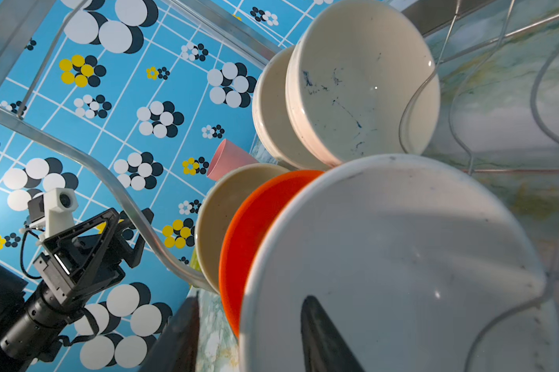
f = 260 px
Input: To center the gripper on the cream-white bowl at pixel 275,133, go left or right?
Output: Looks like right.
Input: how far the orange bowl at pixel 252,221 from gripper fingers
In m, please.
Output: The fingertips are 0.062 m from the orange bowl at pixel 252,221.
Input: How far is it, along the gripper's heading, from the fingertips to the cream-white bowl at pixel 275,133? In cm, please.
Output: Close to 15.7 cm.
